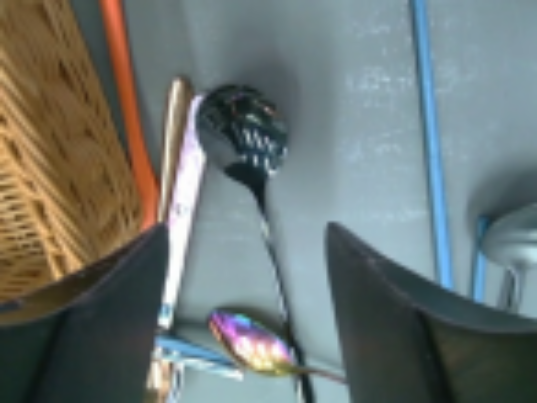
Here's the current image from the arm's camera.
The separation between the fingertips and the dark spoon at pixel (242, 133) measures 4.0 cm.
